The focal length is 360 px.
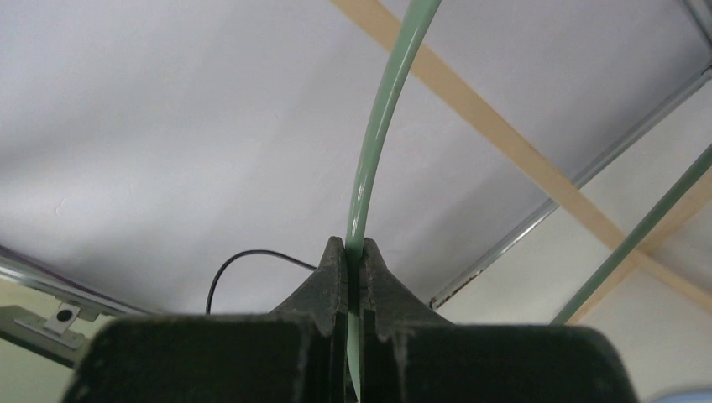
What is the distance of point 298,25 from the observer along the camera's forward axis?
0.498m

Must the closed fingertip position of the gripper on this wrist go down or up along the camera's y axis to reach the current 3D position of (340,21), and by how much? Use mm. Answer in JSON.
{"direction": "up", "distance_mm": 266}

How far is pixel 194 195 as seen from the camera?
0.629 meters

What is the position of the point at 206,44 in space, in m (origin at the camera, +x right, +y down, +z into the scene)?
(-0.213, -0.220, 0.501)

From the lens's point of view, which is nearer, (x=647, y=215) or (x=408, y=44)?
(x=408, y=44)

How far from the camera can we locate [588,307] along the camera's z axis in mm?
484

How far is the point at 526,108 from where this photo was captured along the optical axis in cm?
58.9

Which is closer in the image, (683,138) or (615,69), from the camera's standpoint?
(683,138)

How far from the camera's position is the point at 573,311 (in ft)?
1.603

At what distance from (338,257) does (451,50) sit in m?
0.500

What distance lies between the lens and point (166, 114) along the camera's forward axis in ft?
1.805

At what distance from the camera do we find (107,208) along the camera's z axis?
24.89 inches

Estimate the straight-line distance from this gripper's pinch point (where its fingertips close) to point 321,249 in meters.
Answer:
0.579

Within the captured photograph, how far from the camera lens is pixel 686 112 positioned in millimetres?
514

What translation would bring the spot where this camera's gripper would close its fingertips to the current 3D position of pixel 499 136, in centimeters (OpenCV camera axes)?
(13.7, -8.0, 19.9)

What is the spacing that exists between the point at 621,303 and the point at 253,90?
1.905ft

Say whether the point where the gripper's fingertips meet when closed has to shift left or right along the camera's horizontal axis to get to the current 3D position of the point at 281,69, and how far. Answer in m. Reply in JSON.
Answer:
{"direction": "left", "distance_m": 0.112}

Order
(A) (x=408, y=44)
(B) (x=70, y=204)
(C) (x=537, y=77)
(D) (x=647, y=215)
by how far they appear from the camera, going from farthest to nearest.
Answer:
(B) (x=70, y=204) > (C) (x=537, y=77) > (D) (x=647, y=215) > (A) (x=408, y=44)

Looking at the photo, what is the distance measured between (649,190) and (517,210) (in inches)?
8.82

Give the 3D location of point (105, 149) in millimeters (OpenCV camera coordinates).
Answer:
(-405, -84, 572)

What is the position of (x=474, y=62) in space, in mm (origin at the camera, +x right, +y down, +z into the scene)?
(174, -210, 543)

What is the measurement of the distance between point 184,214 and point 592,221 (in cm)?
63.2

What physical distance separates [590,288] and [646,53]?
37.6 cm

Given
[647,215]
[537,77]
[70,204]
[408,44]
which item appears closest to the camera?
[408,44]

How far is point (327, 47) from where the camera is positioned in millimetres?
516

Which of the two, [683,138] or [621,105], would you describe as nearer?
[683,138]

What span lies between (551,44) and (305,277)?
60.0 cm
